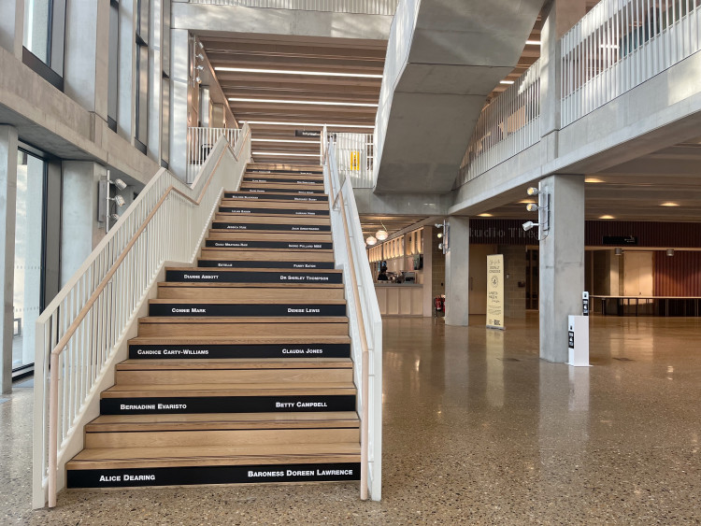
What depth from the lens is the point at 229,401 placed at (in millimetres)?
4035

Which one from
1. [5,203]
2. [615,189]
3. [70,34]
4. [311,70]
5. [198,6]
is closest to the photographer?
[5,203]

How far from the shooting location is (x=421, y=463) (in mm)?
3916

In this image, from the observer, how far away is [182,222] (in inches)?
244

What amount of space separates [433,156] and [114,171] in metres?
6.00

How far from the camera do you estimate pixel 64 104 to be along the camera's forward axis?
702 centimetres

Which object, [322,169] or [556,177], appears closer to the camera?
[556,177]

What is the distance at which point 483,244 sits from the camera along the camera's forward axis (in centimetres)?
1755

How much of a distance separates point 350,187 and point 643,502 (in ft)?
11.9

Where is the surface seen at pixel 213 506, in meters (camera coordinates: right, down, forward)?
(-0.78, 1.38, 3.19)

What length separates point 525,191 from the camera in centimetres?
1022

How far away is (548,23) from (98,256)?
7381mm

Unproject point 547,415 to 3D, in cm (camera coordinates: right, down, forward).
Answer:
(183, 142, 525)

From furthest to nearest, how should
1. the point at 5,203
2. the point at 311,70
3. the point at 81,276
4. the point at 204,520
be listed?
the point at 311,70
the point at 5,203
the point at 81,276
the point at 204,520

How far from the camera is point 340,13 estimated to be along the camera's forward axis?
13.6 meters

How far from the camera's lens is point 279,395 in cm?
405

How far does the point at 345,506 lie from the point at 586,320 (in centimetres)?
603

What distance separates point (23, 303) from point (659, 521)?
23.9 feet

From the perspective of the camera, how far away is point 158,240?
551cm

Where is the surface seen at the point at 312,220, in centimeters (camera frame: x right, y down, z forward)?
(-54, -60, 804)

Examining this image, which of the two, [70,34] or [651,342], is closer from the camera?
[70,34]

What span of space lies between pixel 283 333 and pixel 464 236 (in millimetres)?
10216

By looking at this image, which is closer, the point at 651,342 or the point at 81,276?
the point at 81,276
